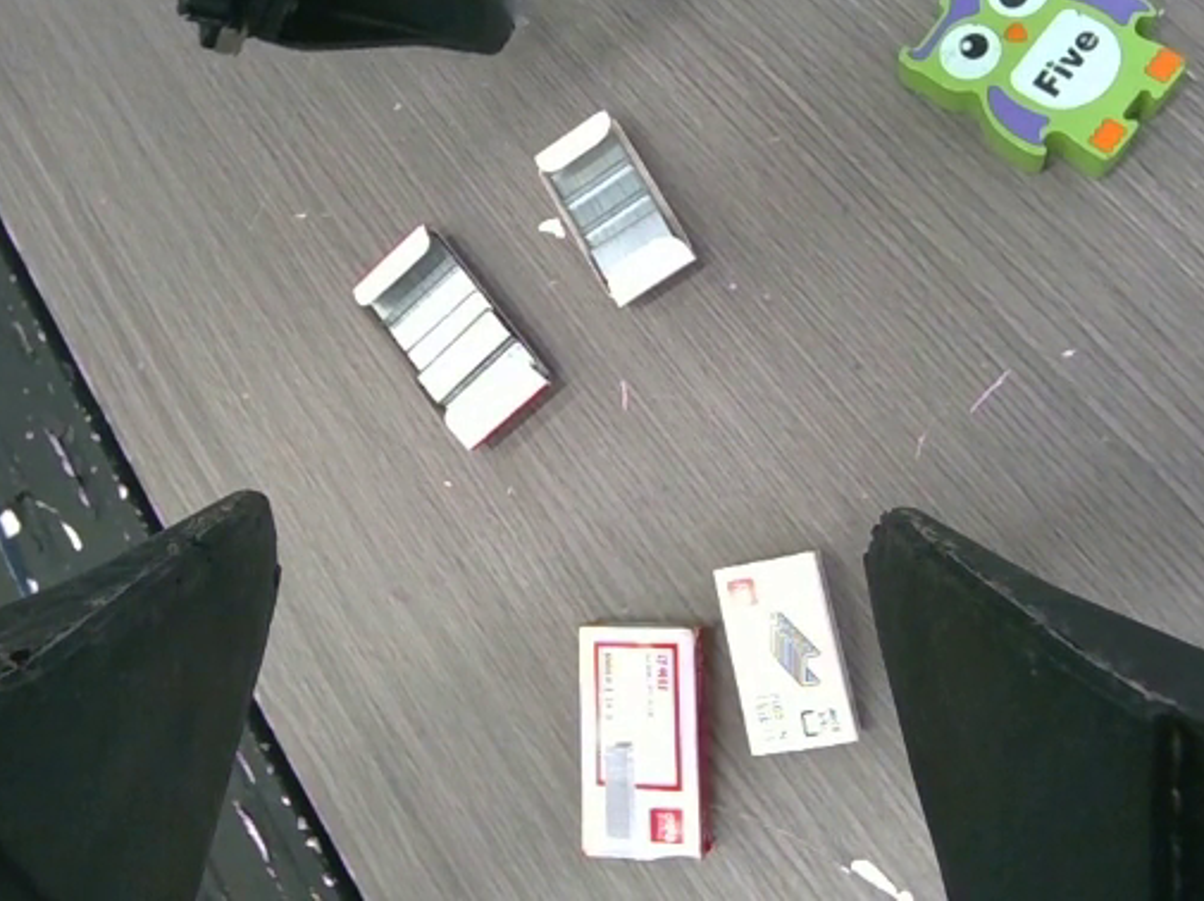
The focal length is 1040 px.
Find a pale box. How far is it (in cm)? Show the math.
Location: (787, 668)
Edges: (763, 561), (807, 749)
Apparent span = √((807 - 763)² + (749 - 561)²) = 193 px
Real span ≈ 5.6 cm
Depth = focal length × real span / apparent span = 1040 × 5.6 / 193 = 30.2 cm
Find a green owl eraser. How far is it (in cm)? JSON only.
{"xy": [1040, 56], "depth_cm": 30.3}
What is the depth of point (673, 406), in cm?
34.1
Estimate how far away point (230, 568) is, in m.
0.10
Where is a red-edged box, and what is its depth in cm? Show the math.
Location: (642, 661)
Edges: (582, 743), (704, 740)
Apparent span = √((704 - 582)² + (743 - 740)²) = 122 px
Real span ≈ 3.8 cm
Depth = focal length × real span / apparent span = 1040 × 3.8 / 122 = 32.4 cm
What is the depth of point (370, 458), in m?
0.37
